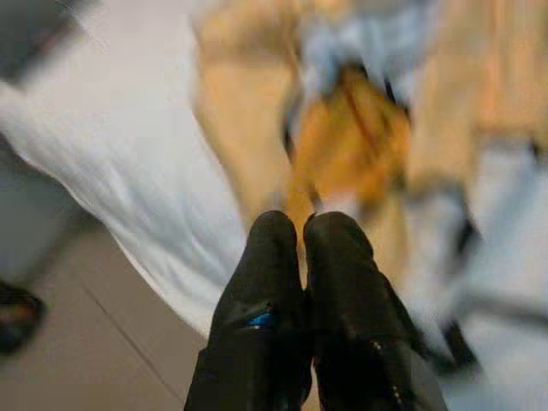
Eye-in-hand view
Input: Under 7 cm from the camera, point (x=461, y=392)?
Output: nope
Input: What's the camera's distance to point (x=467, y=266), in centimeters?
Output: Around 13.4 cm.
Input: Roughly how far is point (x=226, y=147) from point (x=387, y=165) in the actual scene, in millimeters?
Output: Somewhere around 114 mm.
